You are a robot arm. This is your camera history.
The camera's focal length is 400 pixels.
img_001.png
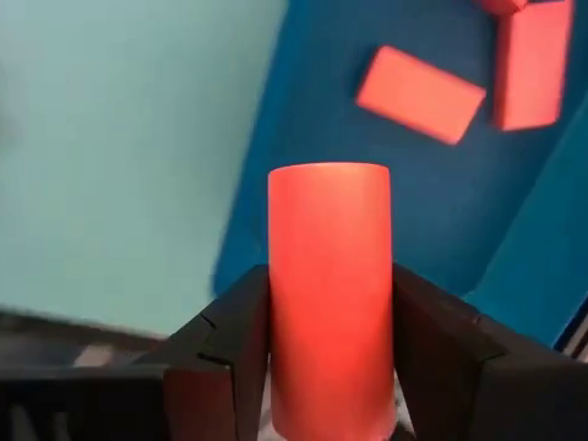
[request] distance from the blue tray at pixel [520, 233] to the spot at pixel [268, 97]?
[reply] 18.4 cm
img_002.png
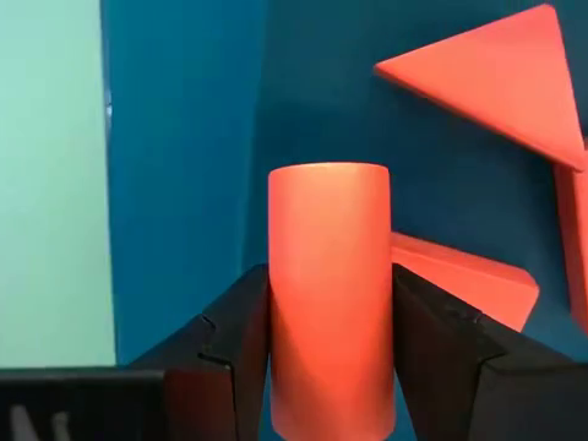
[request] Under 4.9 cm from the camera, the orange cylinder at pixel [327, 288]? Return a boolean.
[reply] false
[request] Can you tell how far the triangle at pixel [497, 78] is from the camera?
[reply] 9.5 cm
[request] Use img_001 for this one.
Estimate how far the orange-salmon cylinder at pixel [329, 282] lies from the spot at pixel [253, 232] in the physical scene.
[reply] 16.2 cm
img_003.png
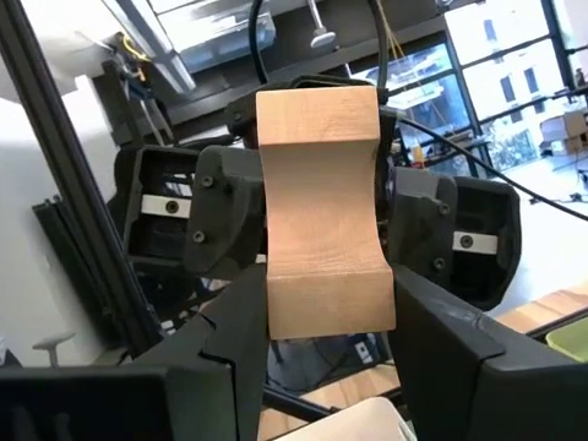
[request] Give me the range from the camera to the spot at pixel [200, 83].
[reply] 459.3 cm
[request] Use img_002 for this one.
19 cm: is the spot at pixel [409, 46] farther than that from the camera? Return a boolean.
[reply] false
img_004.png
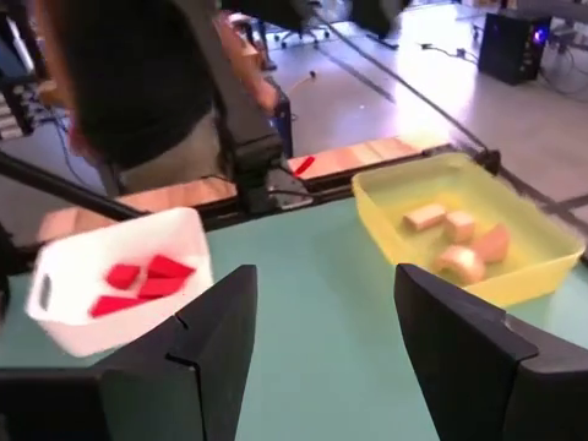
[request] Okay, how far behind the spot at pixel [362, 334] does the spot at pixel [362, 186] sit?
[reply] 15.7 cm
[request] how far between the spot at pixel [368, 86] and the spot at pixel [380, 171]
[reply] 312.9 cm
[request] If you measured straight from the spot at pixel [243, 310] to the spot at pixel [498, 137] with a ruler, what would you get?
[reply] 287.5 cm
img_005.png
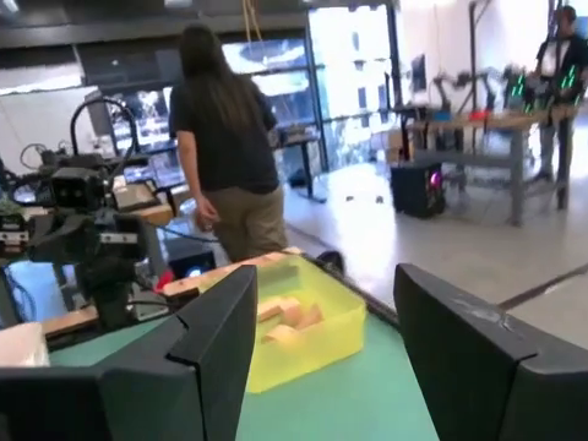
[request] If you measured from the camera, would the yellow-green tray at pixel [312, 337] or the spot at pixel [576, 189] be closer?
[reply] the yellow-green tray at pixel [312, 337]
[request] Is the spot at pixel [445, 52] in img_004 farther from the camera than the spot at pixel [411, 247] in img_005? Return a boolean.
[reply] true
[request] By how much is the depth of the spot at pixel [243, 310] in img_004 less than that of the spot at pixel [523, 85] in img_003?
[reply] 428.7 cm
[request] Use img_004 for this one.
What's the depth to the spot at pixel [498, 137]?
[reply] 256.6 cm
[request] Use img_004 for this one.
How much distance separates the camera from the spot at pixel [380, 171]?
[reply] 61.1 cm
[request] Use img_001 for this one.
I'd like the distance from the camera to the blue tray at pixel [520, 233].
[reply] 25.9 cm
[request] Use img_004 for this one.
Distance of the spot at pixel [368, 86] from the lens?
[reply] 349.1 cm
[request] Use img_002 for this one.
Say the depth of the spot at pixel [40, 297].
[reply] 20.4 cm
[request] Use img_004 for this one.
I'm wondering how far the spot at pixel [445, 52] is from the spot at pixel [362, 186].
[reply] 395.9 cm
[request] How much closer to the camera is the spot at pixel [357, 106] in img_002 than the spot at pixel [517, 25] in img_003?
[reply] 412.6 cm
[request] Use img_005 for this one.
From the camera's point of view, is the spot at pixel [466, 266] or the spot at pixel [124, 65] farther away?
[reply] the spot at pixel [124, 65]
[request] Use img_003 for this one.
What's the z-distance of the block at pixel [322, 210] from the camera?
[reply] 10.5 cm
